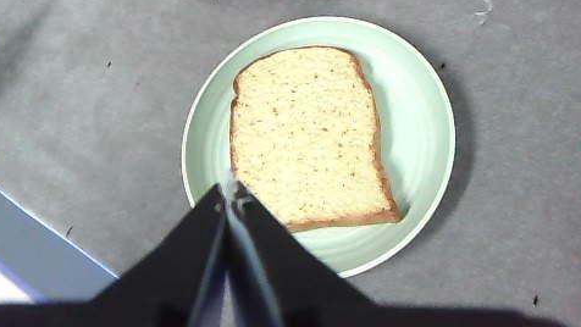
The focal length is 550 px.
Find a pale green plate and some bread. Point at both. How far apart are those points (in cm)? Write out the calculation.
Pale green plate: at (413, 105), depth ≈ 40.0 cm
Bread: at (305, 123), depth ≈ 40.8 cm
Gap in the image plane ≈ 7.8 cm
Depth gap = 40.8 − 40.0 = 0.8 cm
Straight-line distance = √(gap in the image plane² + depth gap²) = √(7.8² + 0.8²) = 7.8 cm
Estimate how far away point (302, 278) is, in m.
0.087
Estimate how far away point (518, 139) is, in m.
0.370
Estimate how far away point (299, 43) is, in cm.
44.5
